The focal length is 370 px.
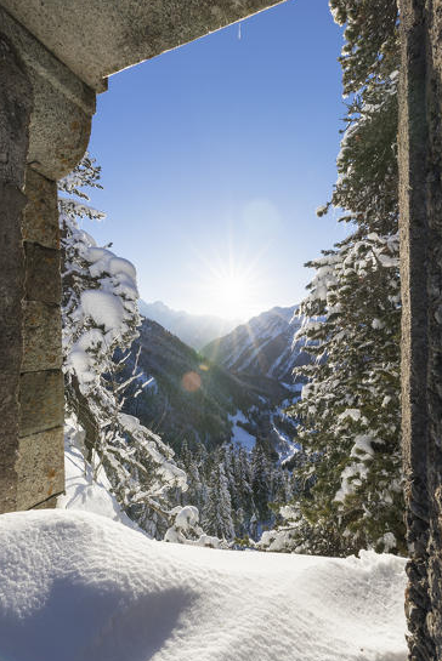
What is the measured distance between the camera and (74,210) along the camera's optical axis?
26.2 ft

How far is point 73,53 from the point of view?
2000 millimetres

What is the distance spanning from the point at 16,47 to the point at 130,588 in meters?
2.37

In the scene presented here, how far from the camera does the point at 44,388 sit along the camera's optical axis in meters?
2.24

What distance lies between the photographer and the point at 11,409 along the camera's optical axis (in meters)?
1.76

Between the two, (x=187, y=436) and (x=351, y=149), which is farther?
(x=187, y=436)

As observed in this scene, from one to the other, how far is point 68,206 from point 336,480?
287 inches

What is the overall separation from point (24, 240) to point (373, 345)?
12.8 feet

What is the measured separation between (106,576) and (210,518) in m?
38.2

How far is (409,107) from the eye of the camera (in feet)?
3.46

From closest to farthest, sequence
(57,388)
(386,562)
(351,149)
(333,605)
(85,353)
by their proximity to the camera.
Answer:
(333,605), (386,562), (57,388), (351,149), (85,353)

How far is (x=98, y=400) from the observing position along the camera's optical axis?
7860 mm

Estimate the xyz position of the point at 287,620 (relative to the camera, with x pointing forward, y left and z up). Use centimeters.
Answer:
(102, -18, -79)

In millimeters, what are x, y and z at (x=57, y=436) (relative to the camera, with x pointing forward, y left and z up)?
(2302, 1009, -653)

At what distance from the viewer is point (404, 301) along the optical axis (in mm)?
1092

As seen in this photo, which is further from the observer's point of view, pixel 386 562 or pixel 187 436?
pixel 187 436

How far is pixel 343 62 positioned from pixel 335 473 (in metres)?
5.12

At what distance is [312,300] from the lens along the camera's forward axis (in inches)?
217

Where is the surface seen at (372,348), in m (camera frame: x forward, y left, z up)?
(4.64, -1.88, -0.23)

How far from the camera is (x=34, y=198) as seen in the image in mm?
2312

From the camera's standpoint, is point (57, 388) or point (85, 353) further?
point (85, 353)

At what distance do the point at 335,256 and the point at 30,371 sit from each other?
439 cm

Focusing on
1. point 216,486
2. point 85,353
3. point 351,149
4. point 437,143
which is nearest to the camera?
point 437,143
